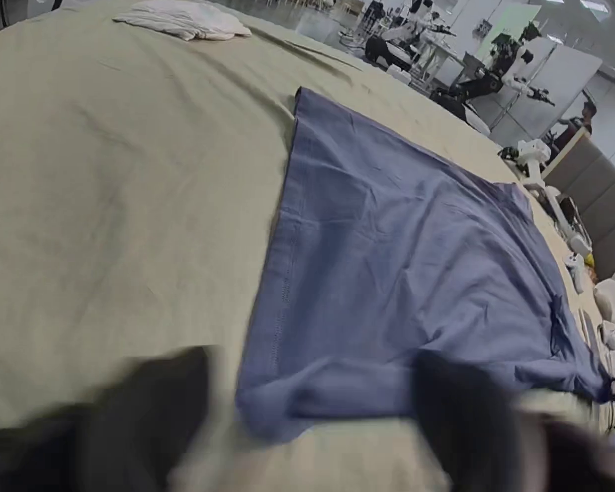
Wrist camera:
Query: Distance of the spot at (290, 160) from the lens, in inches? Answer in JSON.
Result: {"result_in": 11.4}
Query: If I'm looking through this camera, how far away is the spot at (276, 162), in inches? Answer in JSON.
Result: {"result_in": 11.2}
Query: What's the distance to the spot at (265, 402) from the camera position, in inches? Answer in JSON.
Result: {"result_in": 6.0}
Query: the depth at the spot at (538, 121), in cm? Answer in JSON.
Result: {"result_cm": 213.4}
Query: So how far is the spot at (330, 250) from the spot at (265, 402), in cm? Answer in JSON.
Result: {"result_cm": 13.3}
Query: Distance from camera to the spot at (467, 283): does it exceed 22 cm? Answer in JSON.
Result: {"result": true}
